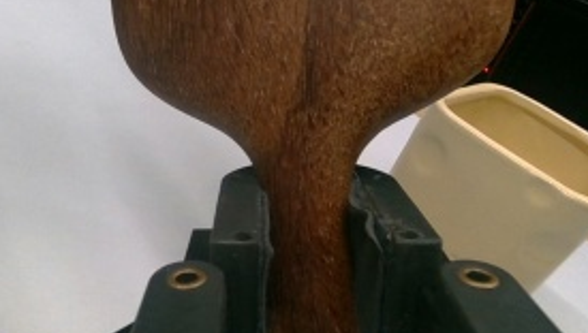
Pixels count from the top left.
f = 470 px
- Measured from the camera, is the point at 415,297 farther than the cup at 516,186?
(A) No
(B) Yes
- (A)
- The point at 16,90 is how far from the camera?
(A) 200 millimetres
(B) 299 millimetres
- (B)
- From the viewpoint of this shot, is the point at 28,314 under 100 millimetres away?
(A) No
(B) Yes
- (A)
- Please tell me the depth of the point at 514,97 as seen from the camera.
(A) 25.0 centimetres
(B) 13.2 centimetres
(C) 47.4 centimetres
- (A)
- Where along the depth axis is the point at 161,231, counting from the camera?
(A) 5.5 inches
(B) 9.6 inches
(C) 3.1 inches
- (B)
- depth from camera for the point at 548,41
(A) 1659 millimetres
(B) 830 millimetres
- (A)
